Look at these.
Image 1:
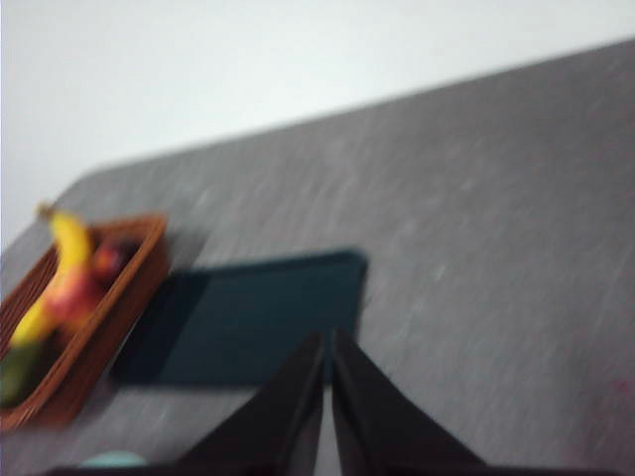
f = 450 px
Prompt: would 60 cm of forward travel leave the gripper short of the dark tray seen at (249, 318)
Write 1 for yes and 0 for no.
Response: 0

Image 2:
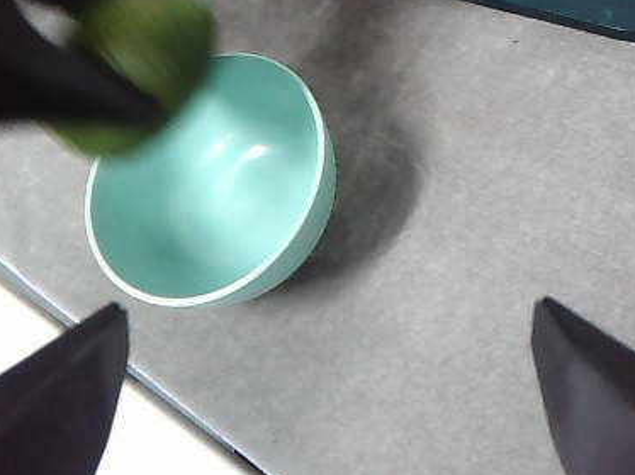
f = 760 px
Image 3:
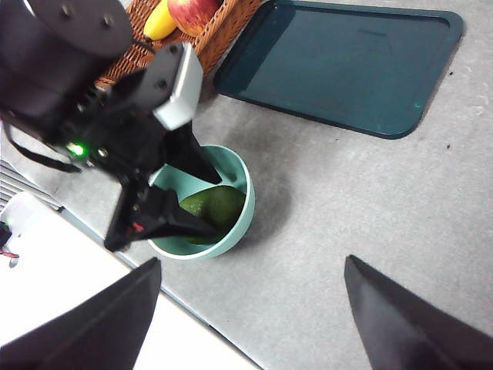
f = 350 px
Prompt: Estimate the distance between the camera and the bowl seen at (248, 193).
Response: 31.6 cm

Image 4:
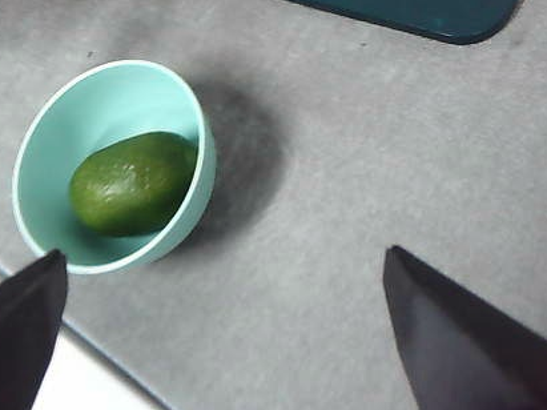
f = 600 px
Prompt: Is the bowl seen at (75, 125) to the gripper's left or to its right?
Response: left

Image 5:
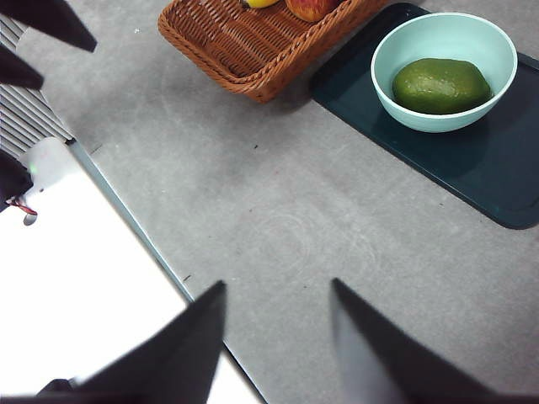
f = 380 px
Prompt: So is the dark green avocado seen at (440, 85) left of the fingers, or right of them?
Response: right

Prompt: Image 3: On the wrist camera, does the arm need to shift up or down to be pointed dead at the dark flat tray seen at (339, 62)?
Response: up

